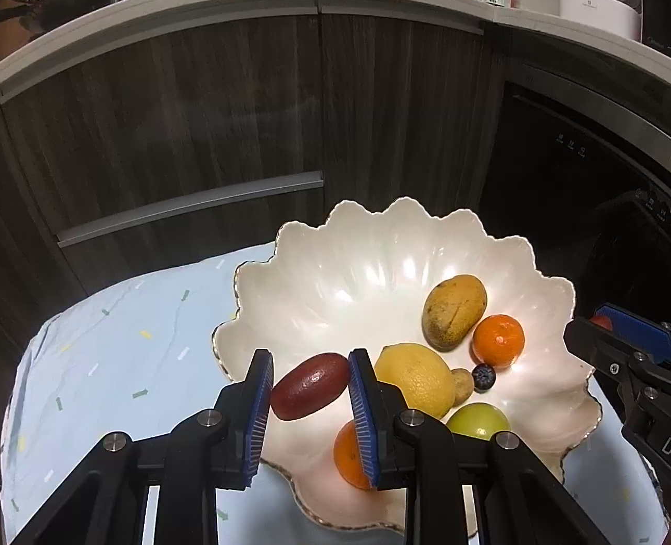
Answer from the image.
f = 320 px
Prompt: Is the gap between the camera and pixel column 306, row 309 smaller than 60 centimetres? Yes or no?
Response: yes

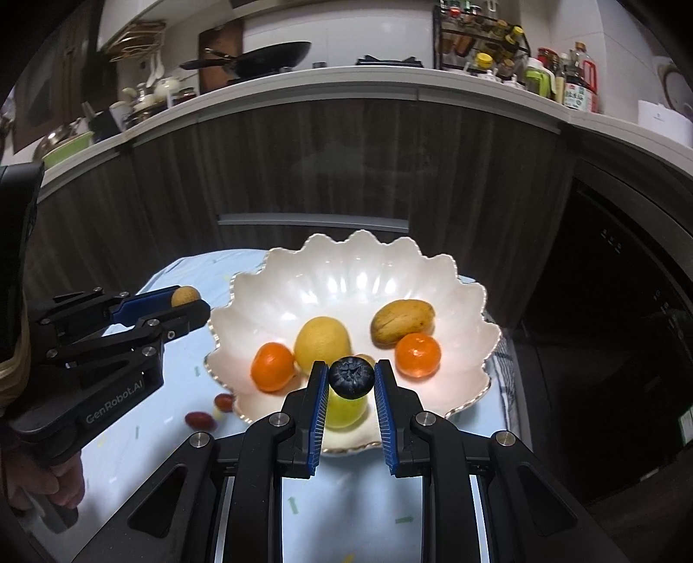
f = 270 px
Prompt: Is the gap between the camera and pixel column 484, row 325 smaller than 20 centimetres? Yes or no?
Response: no

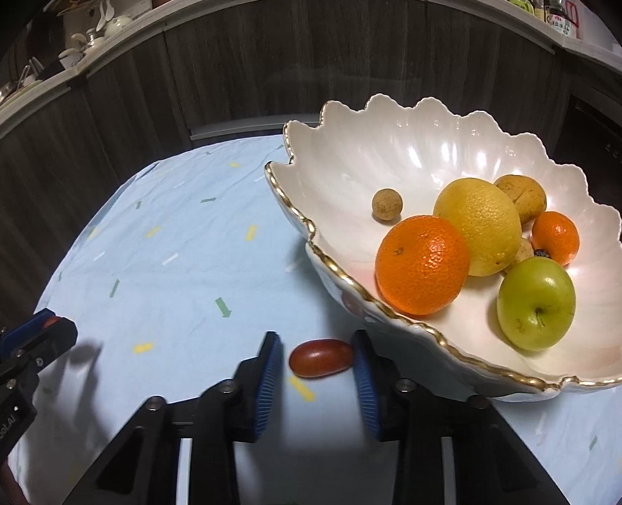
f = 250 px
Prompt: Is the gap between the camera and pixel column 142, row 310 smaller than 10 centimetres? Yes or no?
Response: no

